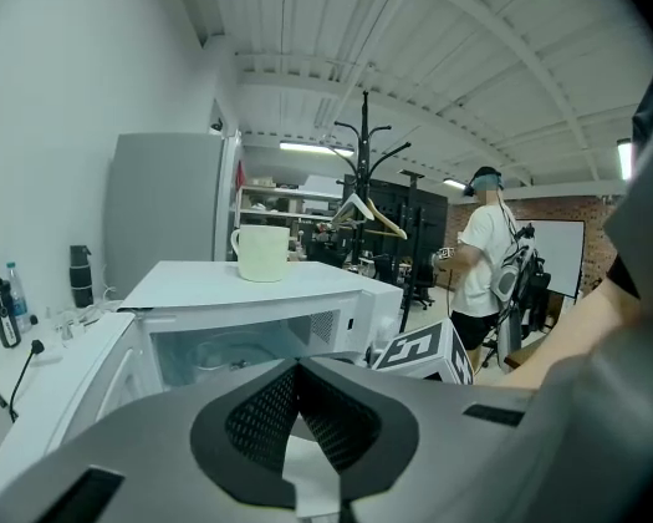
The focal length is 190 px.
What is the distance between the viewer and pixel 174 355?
30.4 cm

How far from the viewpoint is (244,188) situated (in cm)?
298.9

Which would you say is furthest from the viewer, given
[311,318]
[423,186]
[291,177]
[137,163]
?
[423,186]

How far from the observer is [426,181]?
165.27 inches

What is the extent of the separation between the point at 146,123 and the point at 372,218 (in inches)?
50.83

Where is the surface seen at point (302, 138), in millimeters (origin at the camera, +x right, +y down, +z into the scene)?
(-393, -2346, 3191)

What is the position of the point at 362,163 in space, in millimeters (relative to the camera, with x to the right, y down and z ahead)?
(166, -426, 773)

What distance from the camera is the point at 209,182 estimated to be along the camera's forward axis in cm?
62.3

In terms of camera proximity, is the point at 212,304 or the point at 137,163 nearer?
the point at 212,304

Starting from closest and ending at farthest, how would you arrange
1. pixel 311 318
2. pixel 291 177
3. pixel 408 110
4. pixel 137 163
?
1. pixel 311 318
2. pixel 137 163
3. pixel 408 110
4. pixel 291 177

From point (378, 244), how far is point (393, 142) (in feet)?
8.08

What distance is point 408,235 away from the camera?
1.80 metres

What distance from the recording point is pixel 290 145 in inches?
103.16

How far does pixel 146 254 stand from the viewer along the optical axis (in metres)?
0.56

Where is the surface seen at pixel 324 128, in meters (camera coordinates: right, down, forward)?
(0.016, -2.264, 2.832)

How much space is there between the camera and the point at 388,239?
5.913ft

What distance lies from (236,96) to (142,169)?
6.253 ft

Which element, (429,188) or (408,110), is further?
(429,188)

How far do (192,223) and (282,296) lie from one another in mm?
637

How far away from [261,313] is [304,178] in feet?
12.67

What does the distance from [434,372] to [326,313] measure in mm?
251

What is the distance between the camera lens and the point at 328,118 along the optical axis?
8.239 feet

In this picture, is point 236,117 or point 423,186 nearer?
point 236,117
